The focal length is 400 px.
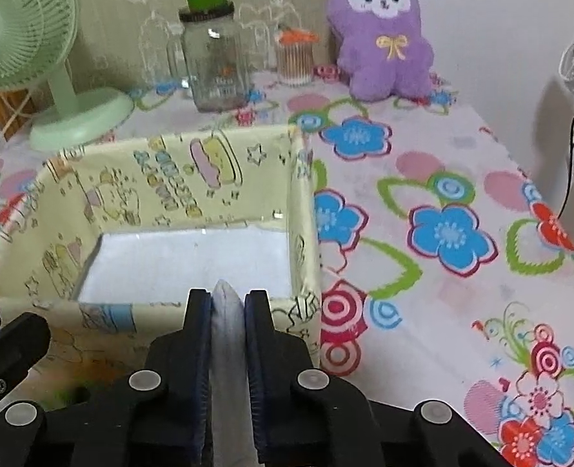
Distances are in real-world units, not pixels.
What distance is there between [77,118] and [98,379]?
16.84 inches

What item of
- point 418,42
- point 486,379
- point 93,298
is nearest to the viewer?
point 486,379

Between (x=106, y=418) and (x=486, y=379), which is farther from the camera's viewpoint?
(x=486, y=379)

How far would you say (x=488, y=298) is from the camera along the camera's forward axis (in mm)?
270

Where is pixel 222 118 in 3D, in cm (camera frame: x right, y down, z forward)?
(-8.2, -14.9, 49.5)

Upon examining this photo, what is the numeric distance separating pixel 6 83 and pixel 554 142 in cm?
102.3

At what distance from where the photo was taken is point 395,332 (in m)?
0.258

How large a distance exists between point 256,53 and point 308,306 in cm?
53.4

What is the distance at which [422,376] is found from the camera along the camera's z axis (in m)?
0.232

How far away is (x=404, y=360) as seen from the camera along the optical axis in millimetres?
242

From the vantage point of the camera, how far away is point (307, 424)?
0.073 metres

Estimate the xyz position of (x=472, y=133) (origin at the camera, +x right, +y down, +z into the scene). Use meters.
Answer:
(0.227, -0.114, 0.431)

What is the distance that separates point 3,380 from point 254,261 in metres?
0.217

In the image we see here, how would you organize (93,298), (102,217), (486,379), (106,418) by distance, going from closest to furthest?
(106,418) < (486,379) < (93,298) < (102,217)

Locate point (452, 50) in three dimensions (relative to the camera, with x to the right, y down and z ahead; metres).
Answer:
(0.301, -0.306, 0.600)

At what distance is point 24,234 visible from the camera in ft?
0.734

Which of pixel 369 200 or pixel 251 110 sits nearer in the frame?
pixel 369 200

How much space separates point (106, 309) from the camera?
16.3 cm

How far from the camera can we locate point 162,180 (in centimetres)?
28.9

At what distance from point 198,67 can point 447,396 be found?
445 mm

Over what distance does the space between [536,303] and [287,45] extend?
1.403 ft

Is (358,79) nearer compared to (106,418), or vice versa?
(106,418)

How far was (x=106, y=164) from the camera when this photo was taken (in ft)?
0.912
